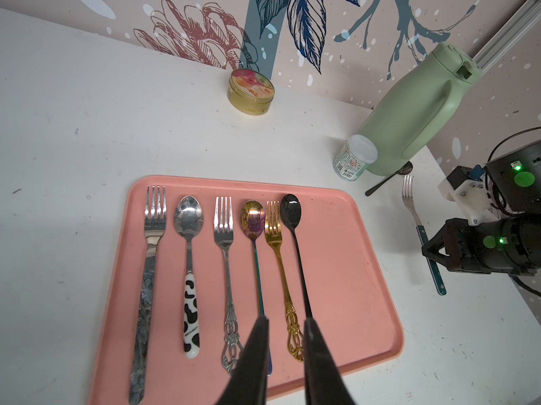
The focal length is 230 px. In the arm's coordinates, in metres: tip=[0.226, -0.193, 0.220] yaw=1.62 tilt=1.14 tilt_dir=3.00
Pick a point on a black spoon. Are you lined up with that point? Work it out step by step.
Black spoon: at (291, 207)
Going straight down, the gripper lands at: (216, 358)
Offset right in the picture ≈ 0.083 m
Offset up in the picture ≈ 0.194 m
Picture right, in the arm's axes = (cos(yaw), sin(yaw)) = (cos(1.62), sin(1.62)) = (-0.049, 0.999)
Picture up, in the arm's axes = (-sin(yaw), cos(yaw)) = (-0.999, -0.049)
Move = offset right × picture right + offset up × picture up = 0.083 × (-0.049, 0.999) + 0.194 × (-0.999, -0.049) = (-0.198, 0.073) m
Target = tip + move = (0.226, -0.193) + (-0.198, 0.073) = (0.028, -0.120) m
Length of the move = √((-0.198)² + 0.073²) = 0.211 m
Lined up (within 0.02 m)? 0.211 ≥ 0.02, so no
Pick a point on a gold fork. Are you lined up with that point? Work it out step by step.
Gold fork: at (273, 226)
Going straight down, the gripper lands at: (216, 358)
Offset right in the picture ≈ 0.059 m
Offset up in the picture ≈ 0.165 m
Picture right, in the arm's axes = (cos(yaw), sin(yaw)) = (cos(1.62), sin(1.62)) = (-0.049, 0.999)
Picture up, in the arm's axes = (-sin(yaw), cos(yaw)) = (-0.999, -0.049)
Move = offset right × picture right + offset up × picture up = 0.059 × (-0.049, 0.999) + 0.165 × (-0.999, -0.049) = (-0.168, 0.051) m
Target = tip + move = (0.226, -0.193) + (-0.168, 0.051) = (0.058, -0.142) m
Length of the move = √((-0.168)² + 0.051²) = 0.176 m
Lined up (within 0.02 m)? 0.176 ≥ 0.02, so no
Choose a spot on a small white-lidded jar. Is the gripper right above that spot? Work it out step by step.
Small white-lidded jar: at (358, 154)
Going straight down, the gripper lands at: (216, 358)
Offset right in the picture ≈ 0.211 m
Offset up in the picture ≈ 0.317 m
Picture right, in the arm's axes = (cos(yaw), sin(yaw)) = (cos(1.62), sin(1.62)) = (-0.049, 0.999)
Picture up, in the arm's axes = (-sin(yaw), cos(yaw)) = (-0.999, -0.049)
Move = offset right × picture right + offset up × picture up = 0.211 × (-0.049, 0.999) + 0.317 × (-0.999, -0.049) = (-0.327, 0.195) m
Target = tip + move = (0.226, -0.193) + (-0.327, 0.195) = (-0.101, 0.002) m
Length of the move = √((-0.327)² + 0.195²) = 0.381 m
Lined up (within 0.02 m)? 0.381 ≥ 0.02, so no
